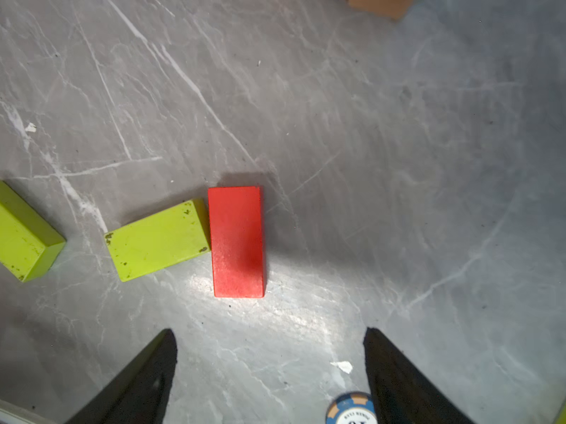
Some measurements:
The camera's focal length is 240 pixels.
Find the distance between point [58, 189] and the camera.

The depth is 15.0 cm.

How far is the lime block at pixel [158, 240] from where the picture was taken?

13.7 cm or so.

What is the depth value of point [107, 217]?

15.1 cm from the camera.

How far away from the viewer does point [51, 263] sit?

Roughly 15.6 cm.

Measure the straight-line distance from point [58, 189] to the lime block at pixel [158, 240].

Close to 8.3 cm.

